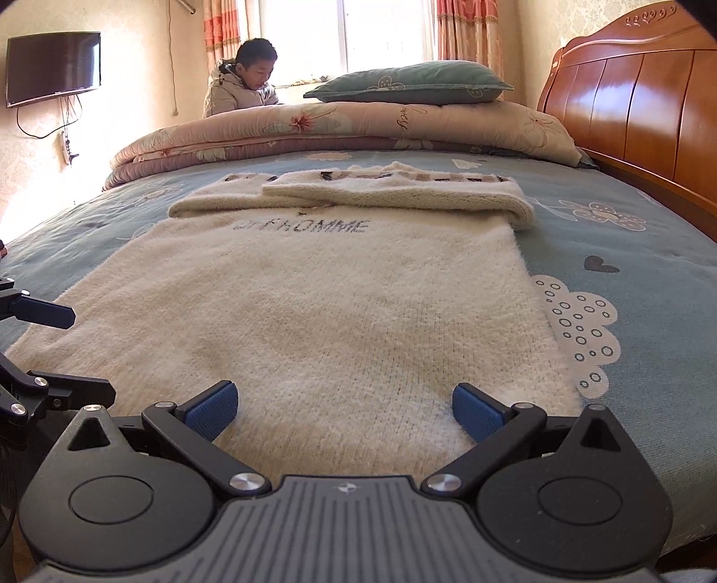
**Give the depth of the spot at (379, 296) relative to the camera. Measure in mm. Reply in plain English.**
From the lens, the spot at (379, 296) is about 216 millimetres away.

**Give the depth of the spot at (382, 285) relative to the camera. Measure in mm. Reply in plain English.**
From the lens, the spot at (382, 285) is about 226 millimetres away.

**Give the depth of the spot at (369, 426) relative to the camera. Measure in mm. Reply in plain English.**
From the lens, the spot at (369, 426) is about 138 millimetres away.

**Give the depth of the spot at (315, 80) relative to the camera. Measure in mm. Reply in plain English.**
From the lens, the spot at (315, 80) is about 2227 millimetres away.

